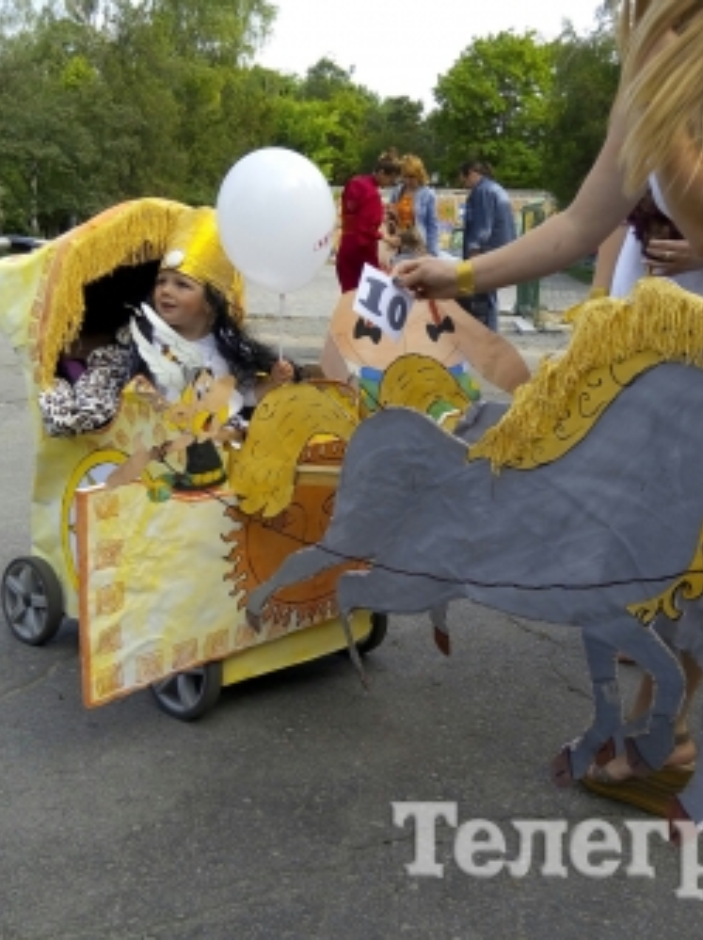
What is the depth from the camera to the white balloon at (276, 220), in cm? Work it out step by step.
Edges: (276, 146), (276, 292)
Actual span parallel to the image plane: about 33.5 cm
Span in pixels = 292 - 146 = 146 px
Focal length: about 1170 px
Distance = focal length * actual span / span in pixels = 1170 * 33.5 / 146 = 268.5 cm
